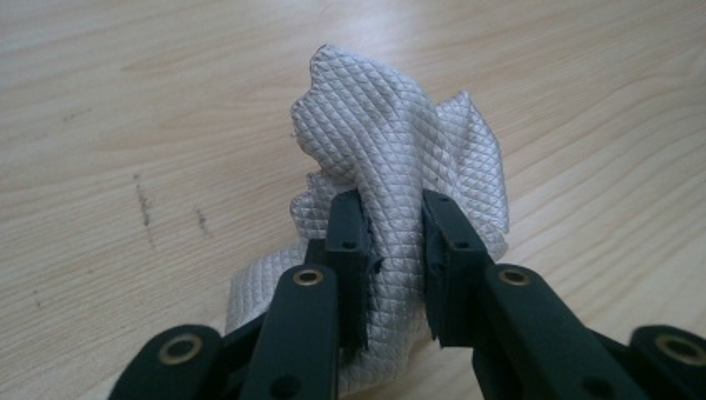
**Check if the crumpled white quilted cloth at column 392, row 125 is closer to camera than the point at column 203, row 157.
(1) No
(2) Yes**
(2)

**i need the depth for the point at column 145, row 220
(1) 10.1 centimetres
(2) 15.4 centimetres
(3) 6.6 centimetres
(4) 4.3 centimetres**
(2)

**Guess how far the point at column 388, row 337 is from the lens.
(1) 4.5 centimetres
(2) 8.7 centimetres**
(2)

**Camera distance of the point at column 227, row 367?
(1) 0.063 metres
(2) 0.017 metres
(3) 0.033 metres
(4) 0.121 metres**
(1)

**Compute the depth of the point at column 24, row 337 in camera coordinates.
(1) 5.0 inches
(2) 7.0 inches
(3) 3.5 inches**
(1)

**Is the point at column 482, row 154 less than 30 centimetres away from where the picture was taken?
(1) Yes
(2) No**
(1)

